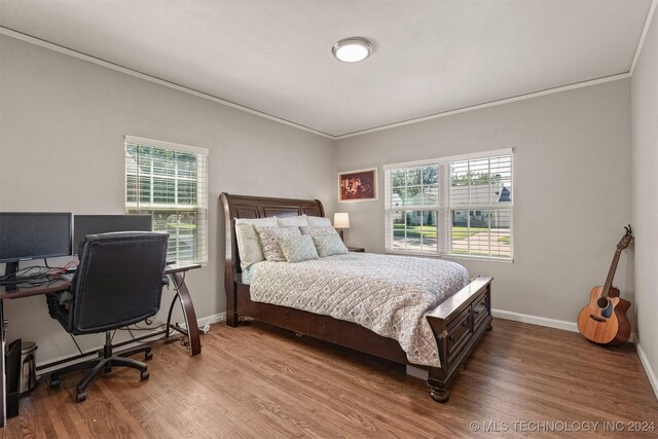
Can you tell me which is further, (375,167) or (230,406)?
(375,167)

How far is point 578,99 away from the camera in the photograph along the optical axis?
3.20 m

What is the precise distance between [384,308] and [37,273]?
2.50 meters

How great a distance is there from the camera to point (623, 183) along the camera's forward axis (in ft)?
9.77

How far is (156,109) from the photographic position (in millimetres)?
3094

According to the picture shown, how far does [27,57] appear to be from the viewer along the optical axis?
7.77 ft

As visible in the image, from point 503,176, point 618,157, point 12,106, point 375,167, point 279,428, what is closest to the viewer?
point 279,428

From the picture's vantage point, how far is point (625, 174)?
2.96 metres

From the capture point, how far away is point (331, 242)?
12.2 feet

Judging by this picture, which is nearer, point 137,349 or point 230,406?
point 230,406

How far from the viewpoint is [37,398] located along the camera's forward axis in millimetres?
2066

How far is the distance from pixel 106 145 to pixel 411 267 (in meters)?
2.96

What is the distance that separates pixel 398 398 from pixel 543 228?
8.41ft

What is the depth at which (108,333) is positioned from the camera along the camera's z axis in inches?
91.4

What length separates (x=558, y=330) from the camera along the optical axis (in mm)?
3246

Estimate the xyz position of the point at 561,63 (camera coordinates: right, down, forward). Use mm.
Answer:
(2097, -1407, 2793)

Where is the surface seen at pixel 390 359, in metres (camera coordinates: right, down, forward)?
(0.45, 1.03, 2.29)

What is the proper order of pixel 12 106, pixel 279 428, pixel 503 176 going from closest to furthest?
pixel 279 428 → pixel 12 106 → pixel 503 176

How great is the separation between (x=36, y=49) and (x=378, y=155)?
3840 mm

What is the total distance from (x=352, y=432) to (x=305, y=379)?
2.13 ft

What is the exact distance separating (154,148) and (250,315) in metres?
1.96

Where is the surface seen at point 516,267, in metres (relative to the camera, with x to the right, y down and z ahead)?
(2.16, 0.56, 3.58)

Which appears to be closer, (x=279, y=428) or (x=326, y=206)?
(x=279, y=428)
